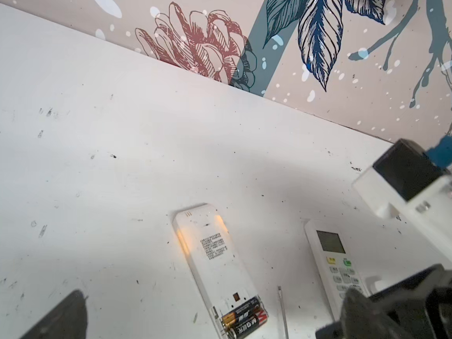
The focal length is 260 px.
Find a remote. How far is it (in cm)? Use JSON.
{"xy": [214, 266], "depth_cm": 26.3}
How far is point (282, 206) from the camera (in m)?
0.379
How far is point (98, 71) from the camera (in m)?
0.422
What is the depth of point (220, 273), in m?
0.260
